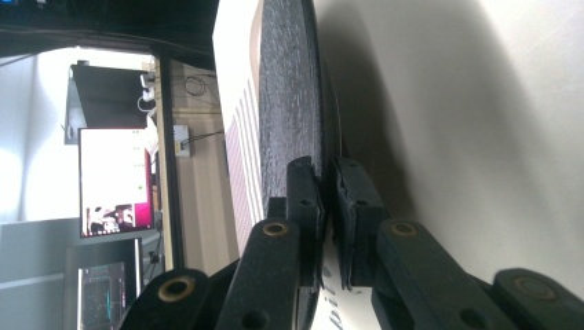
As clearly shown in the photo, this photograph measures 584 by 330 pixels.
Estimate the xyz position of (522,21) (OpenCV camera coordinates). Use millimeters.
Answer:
(72, -45, 93)

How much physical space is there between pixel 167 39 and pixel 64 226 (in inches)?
49.94

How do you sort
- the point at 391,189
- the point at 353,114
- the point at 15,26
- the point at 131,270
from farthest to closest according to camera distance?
the point at 131,270 > the point at 15,26 > the point at 353,114 > the point at 391,189

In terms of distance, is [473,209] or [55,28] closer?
[473,209]

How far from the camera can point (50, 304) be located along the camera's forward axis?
63.26 inches

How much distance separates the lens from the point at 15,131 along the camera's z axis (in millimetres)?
2381

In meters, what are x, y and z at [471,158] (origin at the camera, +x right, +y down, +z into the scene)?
(0.067, -0.002, 0.111)

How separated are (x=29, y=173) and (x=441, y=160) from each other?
2.99 meters

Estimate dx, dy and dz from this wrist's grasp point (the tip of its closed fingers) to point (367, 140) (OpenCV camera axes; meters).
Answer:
(0.032, -0.021, 0.054)

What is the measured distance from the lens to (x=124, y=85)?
5.628 feet

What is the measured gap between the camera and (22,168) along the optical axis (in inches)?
89.51

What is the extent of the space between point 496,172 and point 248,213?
13.79 inches

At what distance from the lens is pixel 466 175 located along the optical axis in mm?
114

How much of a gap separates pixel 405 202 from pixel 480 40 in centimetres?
7.4

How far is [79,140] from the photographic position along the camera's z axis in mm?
1633

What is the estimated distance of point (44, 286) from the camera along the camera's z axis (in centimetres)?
161.9

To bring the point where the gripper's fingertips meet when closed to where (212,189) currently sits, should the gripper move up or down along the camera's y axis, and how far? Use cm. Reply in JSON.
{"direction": "down", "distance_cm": 11.9}

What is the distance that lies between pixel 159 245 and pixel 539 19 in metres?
2.07

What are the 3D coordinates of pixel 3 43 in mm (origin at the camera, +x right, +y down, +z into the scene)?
(-1122, -471, 1155)

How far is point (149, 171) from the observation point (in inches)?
68.18

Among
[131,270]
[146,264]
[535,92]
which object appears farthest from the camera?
[146,264]

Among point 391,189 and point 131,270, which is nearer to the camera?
point 391,189

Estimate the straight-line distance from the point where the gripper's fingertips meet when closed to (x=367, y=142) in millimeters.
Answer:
66

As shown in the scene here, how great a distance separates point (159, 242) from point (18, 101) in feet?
6.20

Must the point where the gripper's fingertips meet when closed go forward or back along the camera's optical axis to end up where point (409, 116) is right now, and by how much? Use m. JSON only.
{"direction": "forward", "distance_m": 0.024}

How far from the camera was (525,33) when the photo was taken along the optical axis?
0.09 meters
